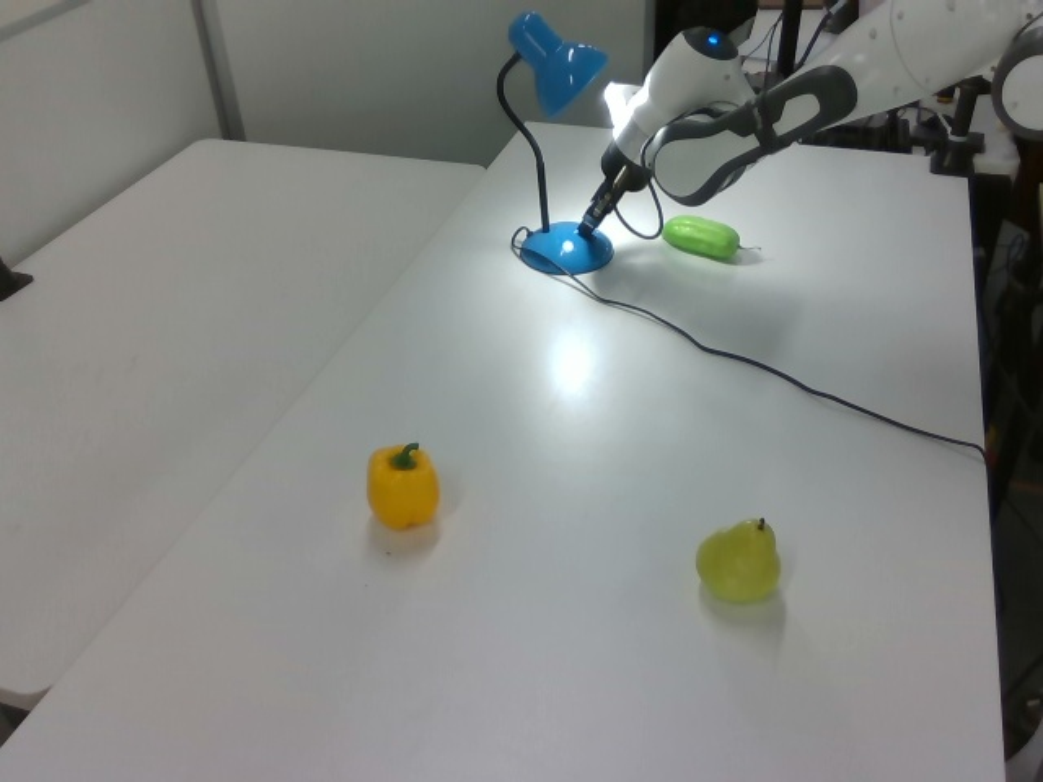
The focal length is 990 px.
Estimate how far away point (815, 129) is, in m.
1.069
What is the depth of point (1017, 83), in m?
0.905
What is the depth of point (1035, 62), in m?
0.890
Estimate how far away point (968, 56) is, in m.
0.981
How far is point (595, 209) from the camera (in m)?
1.370
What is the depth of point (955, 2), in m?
0.962
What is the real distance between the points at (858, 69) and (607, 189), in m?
0.407
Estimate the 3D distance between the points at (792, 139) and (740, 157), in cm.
6.2
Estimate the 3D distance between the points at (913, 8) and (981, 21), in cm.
6.9
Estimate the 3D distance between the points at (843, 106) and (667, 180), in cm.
21.7
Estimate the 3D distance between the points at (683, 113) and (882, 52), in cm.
27.2
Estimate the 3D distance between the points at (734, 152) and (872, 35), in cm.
18.4
